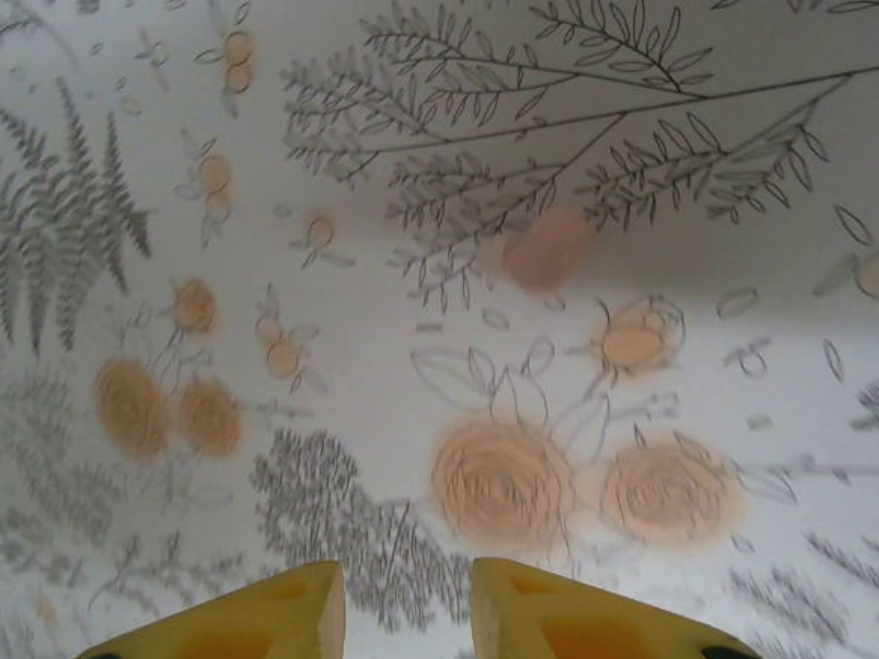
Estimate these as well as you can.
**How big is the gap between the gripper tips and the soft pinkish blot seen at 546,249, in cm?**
9

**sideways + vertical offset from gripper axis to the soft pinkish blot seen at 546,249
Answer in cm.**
right 3, then up 4

